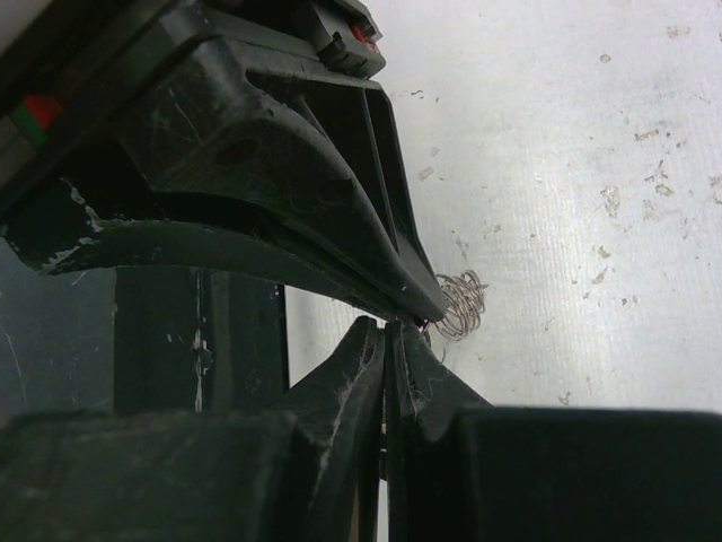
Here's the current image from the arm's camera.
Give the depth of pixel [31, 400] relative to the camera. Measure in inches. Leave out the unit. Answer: 15.5
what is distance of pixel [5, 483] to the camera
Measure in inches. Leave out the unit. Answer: 1.3
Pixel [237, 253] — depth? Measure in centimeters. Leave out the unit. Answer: 11.8
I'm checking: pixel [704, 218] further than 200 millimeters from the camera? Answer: yes
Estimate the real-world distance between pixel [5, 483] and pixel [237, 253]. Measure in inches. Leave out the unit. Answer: 3.4
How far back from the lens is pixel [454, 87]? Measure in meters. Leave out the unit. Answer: 0.346
